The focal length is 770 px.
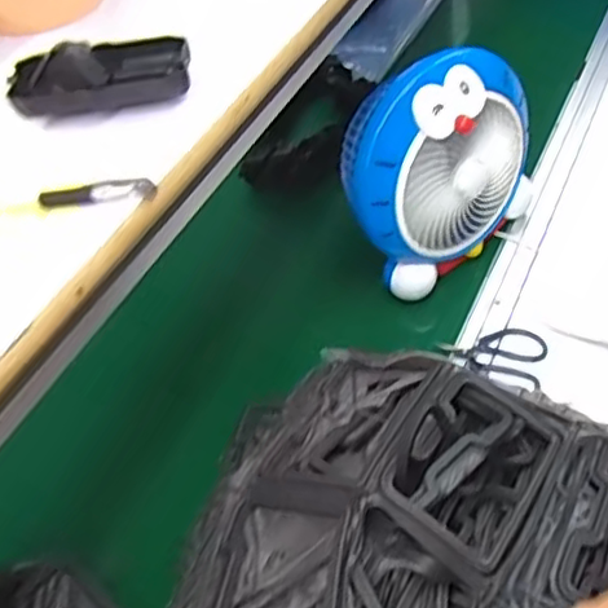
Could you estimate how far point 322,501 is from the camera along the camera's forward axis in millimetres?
608

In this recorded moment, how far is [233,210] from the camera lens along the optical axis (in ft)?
3.144

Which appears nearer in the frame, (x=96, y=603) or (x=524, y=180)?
(x=96, y=603)

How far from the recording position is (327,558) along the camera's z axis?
1.914 feet

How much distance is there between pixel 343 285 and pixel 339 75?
0.974ft

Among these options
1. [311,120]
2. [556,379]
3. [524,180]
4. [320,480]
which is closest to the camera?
[320,480]

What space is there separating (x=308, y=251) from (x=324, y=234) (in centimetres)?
2.8

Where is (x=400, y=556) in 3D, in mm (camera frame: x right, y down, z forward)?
(72, 179, 568)

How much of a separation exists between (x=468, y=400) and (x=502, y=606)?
166mm

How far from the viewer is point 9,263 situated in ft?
1.468

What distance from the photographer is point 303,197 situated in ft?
3.139

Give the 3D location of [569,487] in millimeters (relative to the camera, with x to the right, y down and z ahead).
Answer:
(209, 144, 595)

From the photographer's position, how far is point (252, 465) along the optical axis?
67.6 cm

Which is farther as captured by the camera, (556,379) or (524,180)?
(524,180)

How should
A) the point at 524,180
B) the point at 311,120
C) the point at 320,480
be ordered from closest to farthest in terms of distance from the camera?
the point at 320,480 → the point at 524,180 → the point at 311,120

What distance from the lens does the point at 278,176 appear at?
0.954 metres

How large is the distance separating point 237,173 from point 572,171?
1.349 ft

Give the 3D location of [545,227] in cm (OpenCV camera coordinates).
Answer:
(27.3, -8.6, 83.4)

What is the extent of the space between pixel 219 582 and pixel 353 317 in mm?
424

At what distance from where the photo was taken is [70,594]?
68.2 centimetres

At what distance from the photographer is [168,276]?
959mm

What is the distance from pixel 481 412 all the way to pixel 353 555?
0.543 ft
